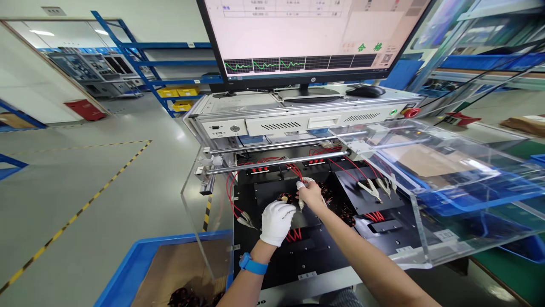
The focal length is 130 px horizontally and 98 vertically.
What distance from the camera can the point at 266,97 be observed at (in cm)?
44.1

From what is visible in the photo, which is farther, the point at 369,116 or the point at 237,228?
the point at 237,228

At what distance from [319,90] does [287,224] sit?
557mm

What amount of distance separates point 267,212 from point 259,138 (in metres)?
0.702

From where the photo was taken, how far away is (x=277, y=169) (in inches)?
26.28

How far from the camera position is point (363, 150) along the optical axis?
1.049 ft

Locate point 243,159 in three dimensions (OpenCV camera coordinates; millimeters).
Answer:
(-181, 25, 769)

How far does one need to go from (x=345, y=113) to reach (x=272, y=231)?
1.455 feet

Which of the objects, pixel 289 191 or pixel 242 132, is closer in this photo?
pixel 242 132

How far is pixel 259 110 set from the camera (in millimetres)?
349

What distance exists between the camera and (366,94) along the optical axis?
41.4cm

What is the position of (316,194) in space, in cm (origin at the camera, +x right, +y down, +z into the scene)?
(10.9, 13.0, 34.6)

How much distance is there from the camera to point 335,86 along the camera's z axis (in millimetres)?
532

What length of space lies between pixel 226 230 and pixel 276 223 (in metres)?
0.240

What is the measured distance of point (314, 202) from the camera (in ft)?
1.081

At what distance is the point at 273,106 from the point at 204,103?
0.219m

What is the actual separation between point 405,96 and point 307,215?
1.869ft

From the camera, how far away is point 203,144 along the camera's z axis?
37.8 centimetres

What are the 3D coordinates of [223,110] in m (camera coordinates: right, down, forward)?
(-0.132, -0.157, 0.343)

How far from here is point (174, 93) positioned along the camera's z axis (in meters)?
2.837
